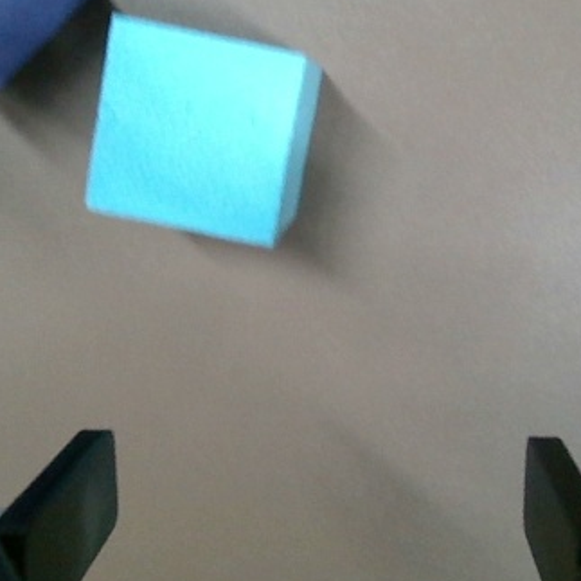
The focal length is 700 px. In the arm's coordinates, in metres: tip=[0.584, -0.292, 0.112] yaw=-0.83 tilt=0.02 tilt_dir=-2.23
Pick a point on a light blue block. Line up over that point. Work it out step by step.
Light blue block: at (202, 130)
Spot straight below the gripper: (338, 331)
Error right in the image ≈ -0.038 m
Error up in the image ≈ 0.082 m
Image right, in the arm's axes = (cos(yaw), sin(yaw)) = (cos(-0.83), sin(-0.83)) = (0.675, -0.738)
Image up, in the arm's axes = (-sin(yaw), cos(yaw)) = (0.738, 0.675)
Move = error right × image right + error up × image up = -0.038 × (0.675, -0.738) + 0.082 × (0.738, 0.675) = (0.035, 0.083) m
Goal = tip + move = (0.584, -0.292) + (0.035, 0.083) = (0.619, -0.209) m
Length of the move = √(0.035² + 0.083²) = 0.090 m
Lined up already (within 0.02 m)? 0.090 ≥ 0.02, so no
